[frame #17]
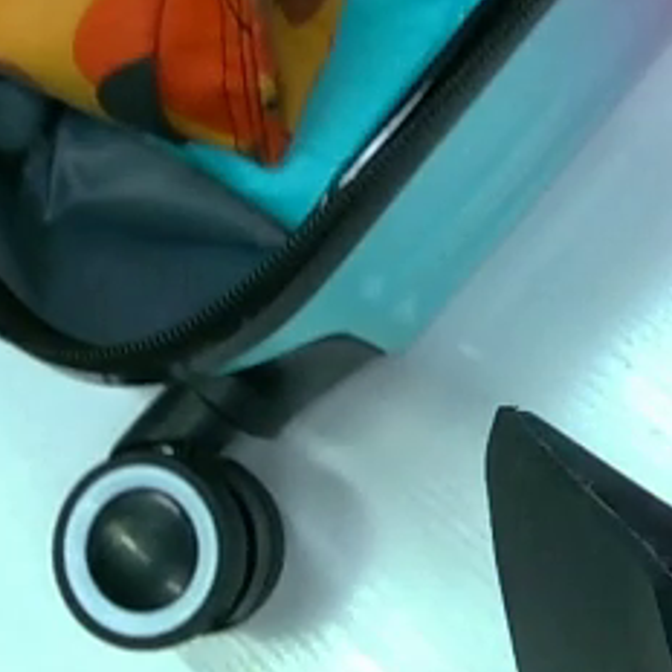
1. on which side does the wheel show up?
left
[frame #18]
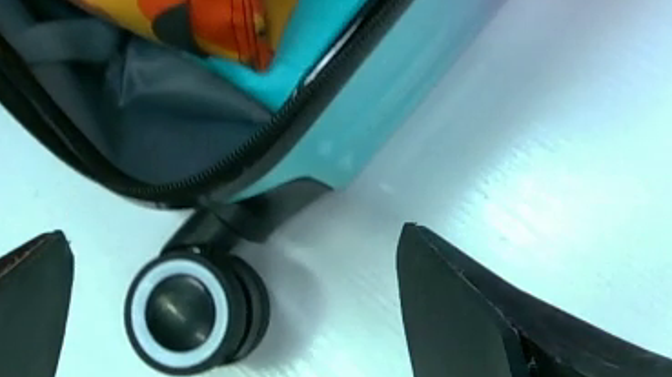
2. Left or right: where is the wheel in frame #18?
left
